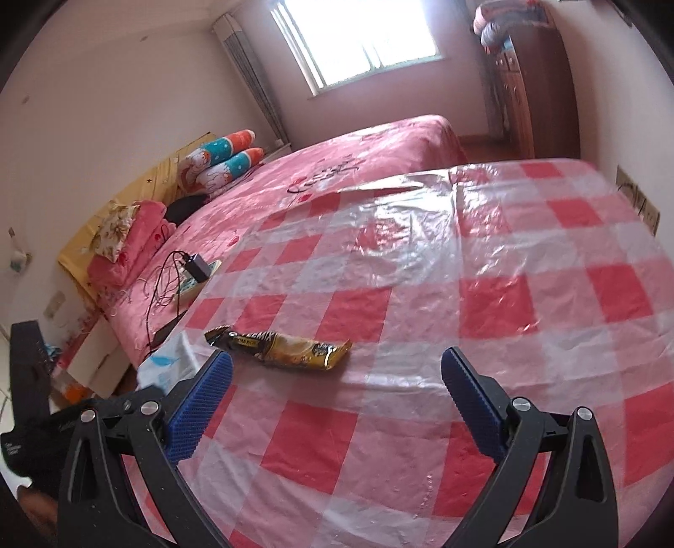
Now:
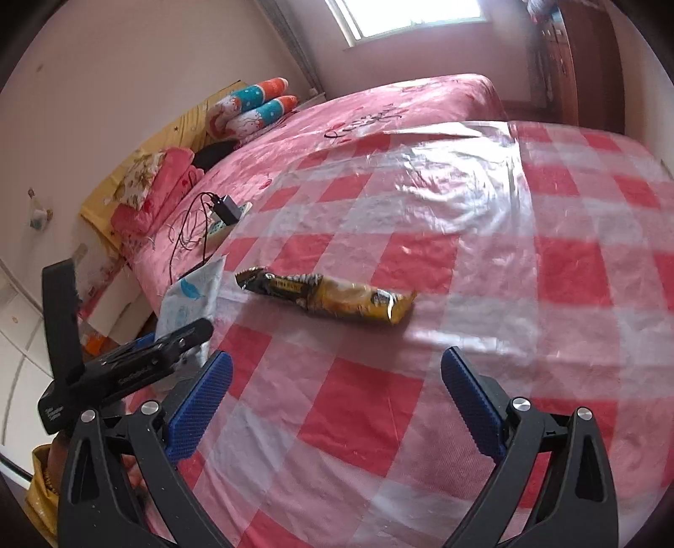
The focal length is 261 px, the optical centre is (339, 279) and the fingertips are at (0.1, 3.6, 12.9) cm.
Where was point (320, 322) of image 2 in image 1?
[275, 372]
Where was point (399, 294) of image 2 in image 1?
[335, 346]
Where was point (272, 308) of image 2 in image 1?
[236, 361]
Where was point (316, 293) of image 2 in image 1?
[270, 348]
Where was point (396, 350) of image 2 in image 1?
[335, 391]
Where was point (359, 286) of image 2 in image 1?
[303, 341]
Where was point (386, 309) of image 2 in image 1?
[324, 359]
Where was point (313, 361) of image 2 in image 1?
[270, 404]
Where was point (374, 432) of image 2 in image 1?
[320, 458]
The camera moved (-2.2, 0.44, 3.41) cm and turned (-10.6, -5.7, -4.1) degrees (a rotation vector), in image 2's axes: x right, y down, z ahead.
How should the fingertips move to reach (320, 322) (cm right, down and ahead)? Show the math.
Match in image 1: (275, 372)
Lens distortion: too large to triangulate
Depth ≈ 17.7 cm
Right of the camera = (x − centre x) × depth ÷ focal length = (320 − 339) × 17.7 ÷ 261 = -1.3 cm
Down from the camera = (y − centre y) × depth ÷ focal length = (322 − 279) × 17.7 ÷ 261 = 2.9 cm
Offset = (right, down, depth) − fingertips = (-1.3, 2.9, 17.7) − (0.1, 3.6, 12.9) = (-1.4, -0.7, 4.8) cm
Between the fingers? no
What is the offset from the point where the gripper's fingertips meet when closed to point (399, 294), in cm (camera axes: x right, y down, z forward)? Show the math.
Match in image 1: (335, 346)
Lens distortion: small
With the camera's turn undone = (335, 346) rotated by (10.6, 5.7, 4.1) degrees = (358, 297)
Disparity in x = 358 − 399 = -41 px
Pixels from centre = 358 − 339 = 19 px
Depth = (focal length × move right − pixels from centre × move ahead) ÷ disparity = (261 × (-2.2) − 19 × 3.41) ÷ (-41) = (-574.2 − 64.79) ÷ (-41) = -638.99 ÷ (-41) = 15.6 cm
Right of the camera = (x − centre x) × depth ÷ focal length = (399 − 339) × 15.6 ÷ 261 = 3.6 cm
Down from the camera = (y − centre y) × depth ÷ focal length = (294 − 279) × 15.6 ÷ 261 = 0.9 cm
Offset = (right, down, depth) − fingertips = (3.6, 0.9, 15.6) − (0.1, 3.6, 12.9) = (3.5, -2.7, 2.7) cm
Between the fingers? no
